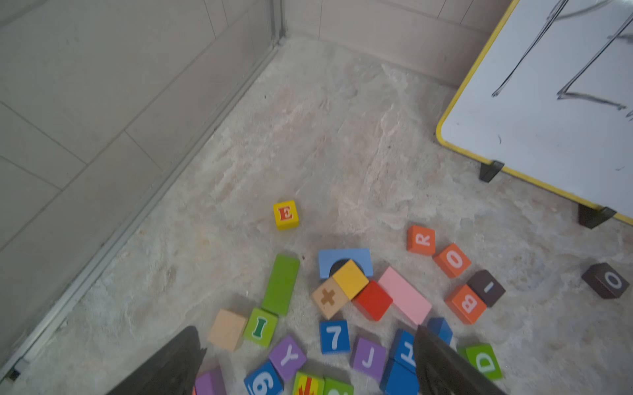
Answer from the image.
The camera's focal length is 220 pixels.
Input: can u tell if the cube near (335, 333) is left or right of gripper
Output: Right.
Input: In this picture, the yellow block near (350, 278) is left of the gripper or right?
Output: Right.
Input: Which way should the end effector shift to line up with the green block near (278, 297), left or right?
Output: Left.
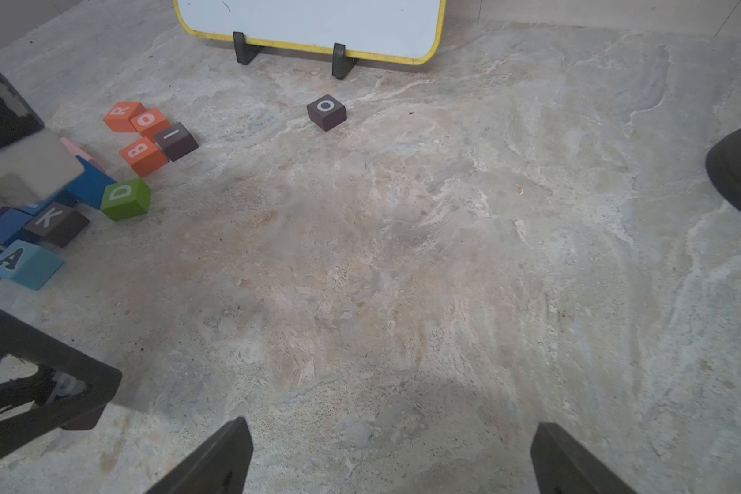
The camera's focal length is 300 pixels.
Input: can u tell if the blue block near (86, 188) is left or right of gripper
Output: Left.
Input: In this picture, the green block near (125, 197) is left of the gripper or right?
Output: Left.
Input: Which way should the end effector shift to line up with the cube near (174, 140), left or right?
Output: Left.
